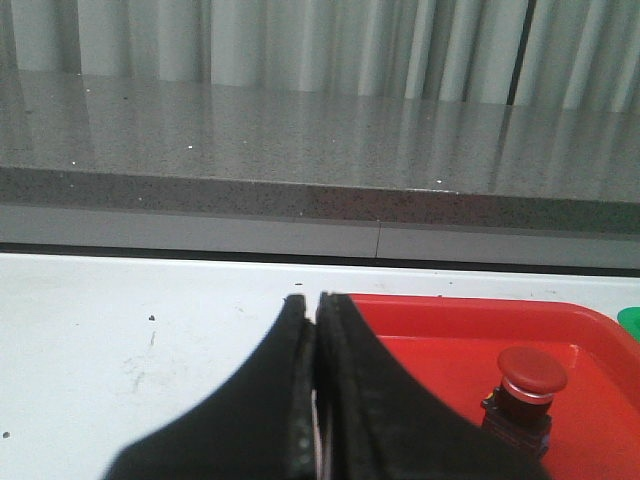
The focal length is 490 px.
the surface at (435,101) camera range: 110.7 centimetres.
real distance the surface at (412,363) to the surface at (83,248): 37.3 centimetres.
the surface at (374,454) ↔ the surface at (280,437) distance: 1.2 centimetres.
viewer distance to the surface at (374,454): 6.2 centimetres.
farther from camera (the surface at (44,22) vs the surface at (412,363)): The surface at (44,22).
